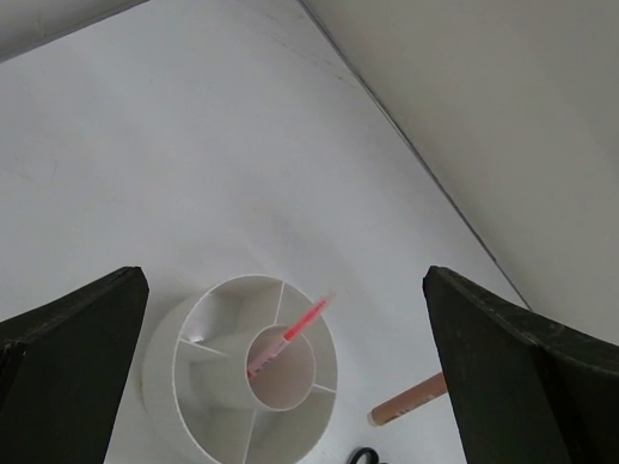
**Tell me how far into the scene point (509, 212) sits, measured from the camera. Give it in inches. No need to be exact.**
Roughly 29 in.

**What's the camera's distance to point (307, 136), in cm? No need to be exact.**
Roughly 60 cm.

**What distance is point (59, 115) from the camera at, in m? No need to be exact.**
Roughly 0.41 m.

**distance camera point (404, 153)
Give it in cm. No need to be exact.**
Roughly 72 cm.

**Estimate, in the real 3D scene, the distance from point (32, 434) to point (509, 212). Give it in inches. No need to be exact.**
Roughly 30 in.

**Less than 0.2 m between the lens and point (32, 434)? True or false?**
True.

